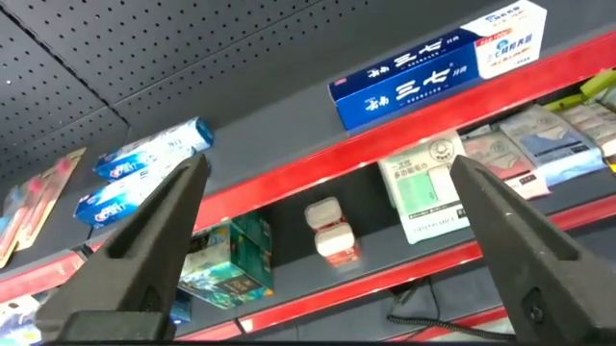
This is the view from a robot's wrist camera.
Give me the depth of the surface at (432,313). [mm] No need to be exact.
=> 904
what's the real distance the surface at (68,200) to the surface at (357,322)
[mm] No need to be exact.
=> 797
Find which of the surface at (230,271) and the surface at (357,322) lies farther from the camera.
=> surface at (357,322)
Is the surface at (68,200) nearer the camera than the surface at (219,208) is?
=> no
